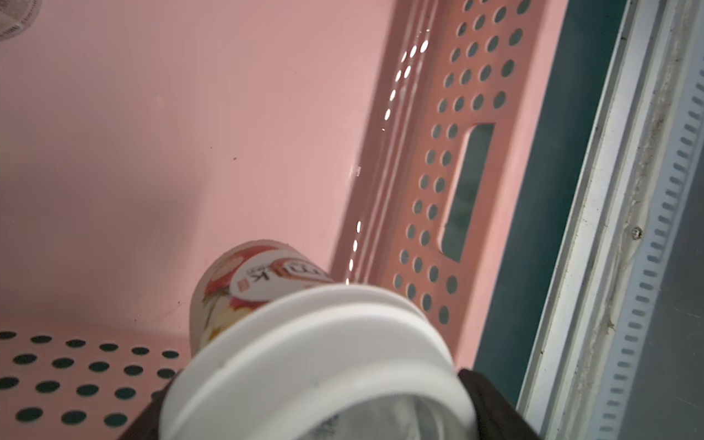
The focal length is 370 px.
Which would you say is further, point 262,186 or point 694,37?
point 694,37

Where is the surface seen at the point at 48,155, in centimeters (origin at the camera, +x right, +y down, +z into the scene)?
(-15.1, -3.0, 17.3)

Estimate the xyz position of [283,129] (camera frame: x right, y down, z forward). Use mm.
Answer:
(-40, -50, 211)

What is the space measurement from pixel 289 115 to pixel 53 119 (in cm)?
11.8

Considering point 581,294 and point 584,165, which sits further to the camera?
point 581,294

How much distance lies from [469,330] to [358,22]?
6.69 inches

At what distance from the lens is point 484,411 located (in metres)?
0.088

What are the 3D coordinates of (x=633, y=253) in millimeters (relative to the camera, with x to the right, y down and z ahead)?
(231, 24, 323)

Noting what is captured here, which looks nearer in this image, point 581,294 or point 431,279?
point 431,279

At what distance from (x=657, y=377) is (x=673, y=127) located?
0.205 meters

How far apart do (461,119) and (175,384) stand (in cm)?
17.9

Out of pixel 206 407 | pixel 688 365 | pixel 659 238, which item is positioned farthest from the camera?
pixel 688 365

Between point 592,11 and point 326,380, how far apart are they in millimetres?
325

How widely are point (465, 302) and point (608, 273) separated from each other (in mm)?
207

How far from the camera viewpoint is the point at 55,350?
16.9 cm

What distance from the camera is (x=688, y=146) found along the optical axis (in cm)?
32.5

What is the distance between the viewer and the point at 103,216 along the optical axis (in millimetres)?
187

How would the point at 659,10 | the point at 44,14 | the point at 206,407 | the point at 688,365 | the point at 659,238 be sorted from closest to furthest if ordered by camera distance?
the point at 206,407, the point at 44,14, the point at 659,10, the point at 659,238, the point at 688,365

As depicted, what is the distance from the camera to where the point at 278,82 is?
20.5 centimetres

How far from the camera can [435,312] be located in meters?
0.196

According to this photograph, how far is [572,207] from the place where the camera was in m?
0.297

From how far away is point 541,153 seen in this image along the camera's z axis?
0.920 feet

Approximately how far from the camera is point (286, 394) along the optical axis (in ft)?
0.210
